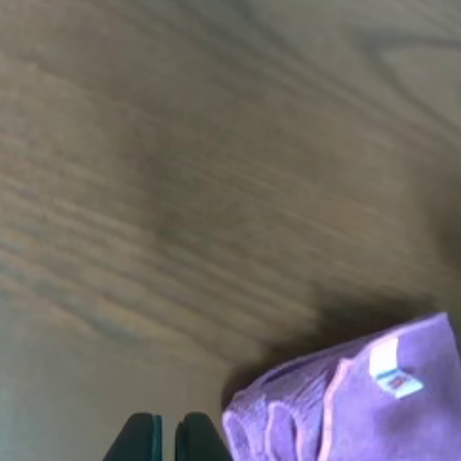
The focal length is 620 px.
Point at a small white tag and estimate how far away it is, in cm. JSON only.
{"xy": [399, 383], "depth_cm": 36.5}
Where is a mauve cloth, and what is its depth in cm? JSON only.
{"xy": [336, 442], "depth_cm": 35.2}
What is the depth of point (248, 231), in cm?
40.0
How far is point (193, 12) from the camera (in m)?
0.41
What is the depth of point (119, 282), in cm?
37.2
